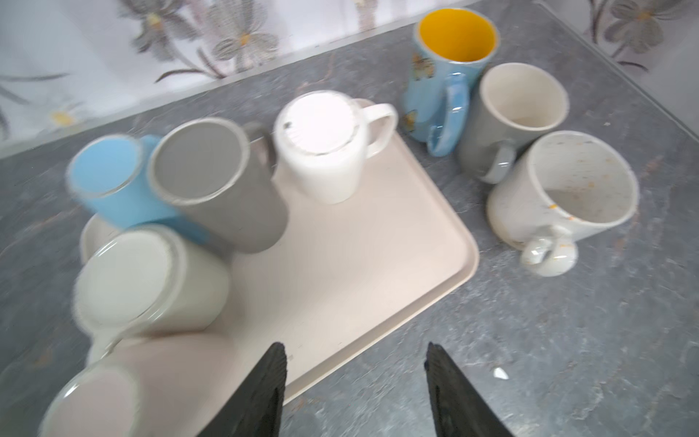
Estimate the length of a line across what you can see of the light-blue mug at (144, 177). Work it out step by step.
True size: about 7.5 cm
Opposite edges: (135, 224), (153, 135)
Apparent size = sqrt((153 - 135)^2 + (224 - 135)^2) = 91 px
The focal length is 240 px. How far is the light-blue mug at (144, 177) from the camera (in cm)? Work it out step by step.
Distance from the camera = focal length * true size / apparent size = 240 * 7.5 / 91 = 19.8 cm
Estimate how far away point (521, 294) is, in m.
0.27
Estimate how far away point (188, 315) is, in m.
0.21
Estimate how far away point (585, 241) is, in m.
0.29
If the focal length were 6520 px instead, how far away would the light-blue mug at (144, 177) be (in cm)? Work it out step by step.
Distance from the camera = focal length * true size / apparent size = 6520 * 7.5 / 91 = 537.4 cm
